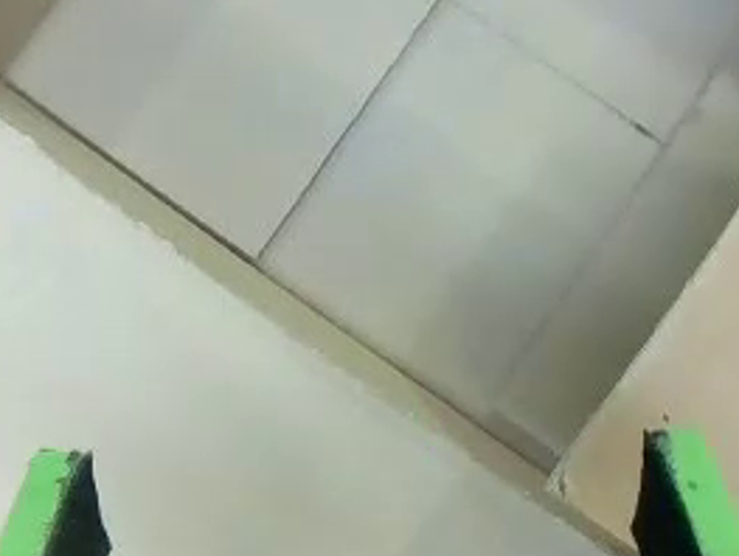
Where along the depth axis is pixel (125,287), counting from the camera, in inches?

approximately 11.1in

From where the camera sits, does pixel (209,183) lie nearer than pixel (608,478)? True or false?

false

For this image, is pixel (664,470) less than 3in away from the camera? True or false?

false

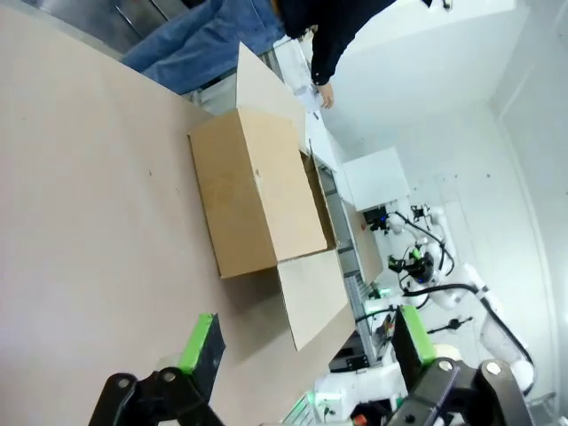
Where along the depth axis is pixel (449,87), counting from the camera, in inches?

approximately 100.3in

From where the camera sits, does pixel (201,201) lie nearer than pixel (138,235)? True or false?

false

For this image, is pixel (130,22) less than 20in away from the camera? True or false?

false

